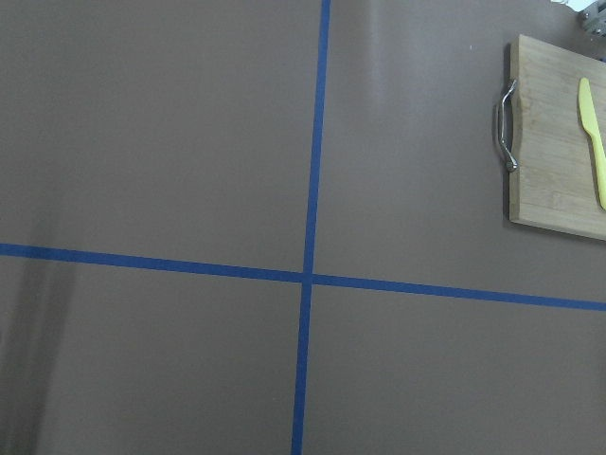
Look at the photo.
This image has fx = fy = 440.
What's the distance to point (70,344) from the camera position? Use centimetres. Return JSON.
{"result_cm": 36.8}
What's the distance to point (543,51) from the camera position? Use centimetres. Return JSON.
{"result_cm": 55.2}
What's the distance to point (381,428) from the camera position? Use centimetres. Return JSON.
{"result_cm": 43.0}
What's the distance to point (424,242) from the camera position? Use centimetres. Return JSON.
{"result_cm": 47.8}
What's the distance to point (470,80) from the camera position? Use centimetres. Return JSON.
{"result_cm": 53.1}
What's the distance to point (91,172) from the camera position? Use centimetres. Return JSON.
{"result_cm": 39.5}
